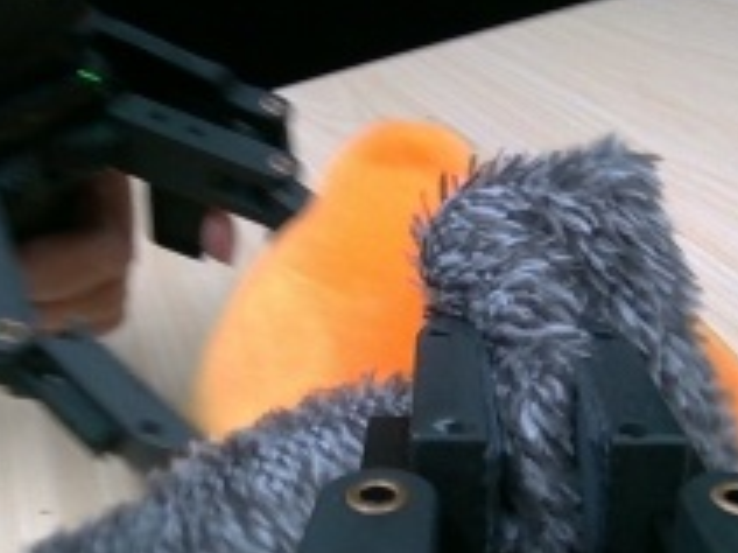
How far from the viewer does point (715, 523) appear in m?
0.06

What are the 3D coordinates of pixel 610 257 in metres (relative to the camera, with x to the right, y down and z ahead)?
(0.036, -0.003, 0.109)

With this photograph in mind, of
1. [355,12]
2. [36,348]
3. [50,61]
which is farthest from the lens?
[355,12]

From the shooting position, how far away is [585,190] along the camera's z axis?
4.82 inches

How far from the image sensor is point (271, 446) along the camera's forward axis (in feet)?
0.31

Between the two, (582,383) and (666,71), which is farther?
(666,71)

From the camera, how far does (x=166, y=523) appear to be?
90 mm

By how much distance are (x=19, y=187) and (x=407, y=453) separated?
0.481 feet

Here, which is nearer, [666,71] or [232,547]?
[232,547]

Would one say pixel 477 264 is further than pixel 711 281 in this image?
No

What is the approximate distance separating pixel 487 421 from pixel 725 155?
374mm

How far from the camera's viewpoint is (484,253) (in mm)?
109

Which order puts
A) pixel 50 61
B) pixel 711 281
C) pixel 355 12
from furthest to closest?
pixel 355 12, pixel 711 281, pixel 50 61

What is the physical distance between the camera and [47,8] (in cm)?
18.8

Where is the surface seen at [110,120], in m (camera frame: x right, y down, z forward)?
(-0.063, -0.038, 0.197)

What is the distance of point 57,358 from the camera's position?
5.99 inches

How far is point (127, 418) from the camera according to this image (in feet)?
0.48

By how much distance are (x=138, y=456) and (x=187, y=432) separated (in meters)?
0.01

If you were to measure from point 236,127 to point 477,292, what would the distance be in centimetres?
12.6

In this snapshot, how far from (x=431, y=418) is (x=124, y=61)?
16.5cm

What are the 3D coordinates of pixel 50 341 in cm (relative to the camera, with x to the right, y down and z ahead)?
(-6.2, 1.3, 15.4)

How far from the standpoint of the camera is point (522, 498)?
0.08m

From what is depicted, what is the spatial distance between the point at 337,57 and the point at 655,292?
652 millimetres
